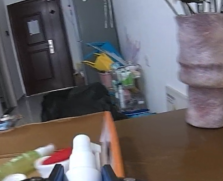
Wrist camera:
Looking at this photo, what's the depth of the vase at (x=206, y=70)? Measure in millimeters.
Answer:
404 mm.
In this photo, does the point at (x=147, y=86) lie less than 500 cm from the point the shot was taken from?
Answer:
Yes.
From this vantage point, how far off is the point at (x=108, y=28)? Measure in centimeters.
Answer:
294.6 cm.
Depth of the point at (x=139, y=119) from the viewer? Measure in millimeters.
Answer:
557 mm.
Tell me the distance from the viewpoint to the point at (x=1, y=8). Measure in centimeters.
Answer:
394.8 cm.
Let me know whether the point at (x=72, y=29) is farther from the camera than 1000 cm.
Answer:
No.
